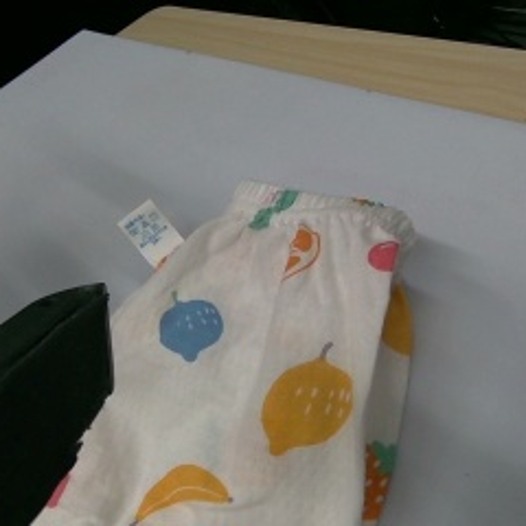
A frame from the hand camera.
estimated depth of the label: 246 mm.
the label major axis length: 31 mm.
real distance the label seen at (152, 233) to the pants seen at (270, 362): 110 mm.
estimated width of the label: 21 mm.
